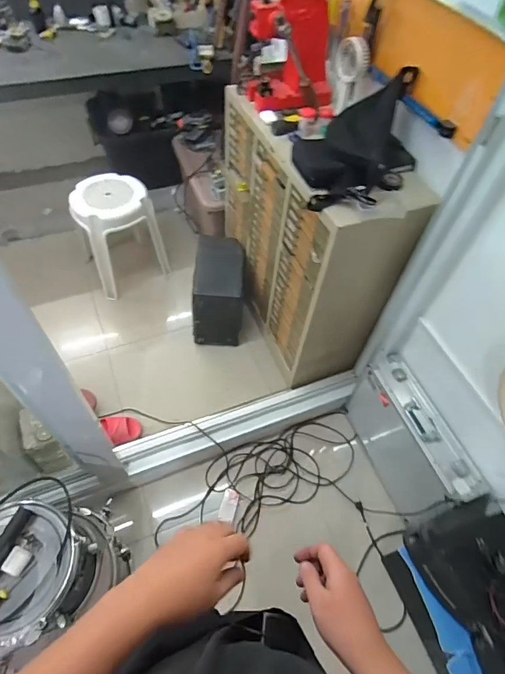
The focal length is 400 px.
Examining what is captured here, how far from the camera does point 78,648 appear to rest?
37.8cm

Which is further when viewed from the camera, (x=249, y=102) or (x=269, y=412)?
(x=269, y=412)

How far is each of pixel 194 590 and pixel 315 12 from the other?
1513 millimetres

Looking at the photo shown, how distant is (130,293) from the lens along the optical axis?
2.242m

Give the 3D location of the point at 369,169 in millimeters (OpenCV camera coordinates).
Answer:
(299, -427, 1023)

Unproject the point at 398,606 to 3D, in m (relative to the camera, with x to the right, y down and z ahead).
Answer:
(0.491, 0.905, 1.345)

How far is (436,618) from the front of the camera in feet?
3.764

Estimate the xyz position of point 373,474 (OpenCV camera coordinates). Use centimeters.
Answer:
(47.8, 54.2, 158.7)

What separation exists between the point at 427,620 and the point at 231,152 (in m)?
1.725

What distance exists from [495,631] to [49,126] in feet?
9.035

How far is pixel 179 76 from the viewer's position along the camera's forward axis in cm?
198.2

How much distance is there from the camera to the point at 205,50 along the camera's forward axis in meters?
1.878

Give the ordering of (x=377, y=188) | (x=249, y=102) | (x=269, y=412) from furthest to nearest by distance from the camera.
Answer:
(x=269, y=412), (x=249, y=102), (x=377, y=188)

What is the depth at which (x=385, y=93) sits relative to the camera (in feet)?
3.561

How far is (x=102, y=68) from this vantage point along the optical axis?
193.5 centimetres

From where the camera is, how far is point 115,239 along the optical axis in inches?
82.98

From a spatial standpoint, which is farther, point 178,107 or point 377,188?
point 178,107

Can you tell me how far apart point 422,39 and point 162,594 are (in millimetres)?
1355

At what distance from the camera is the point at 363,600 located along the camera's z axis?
1.600 feet

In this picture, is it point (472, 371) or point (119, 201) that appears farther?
point (119, 201)

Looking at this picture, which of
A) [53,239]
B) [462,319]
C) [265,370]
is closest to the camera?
[462,319]

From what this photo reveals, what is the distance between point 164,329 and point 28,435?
1.204 meters

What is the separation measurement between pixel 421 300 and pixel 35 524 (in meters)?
1.226
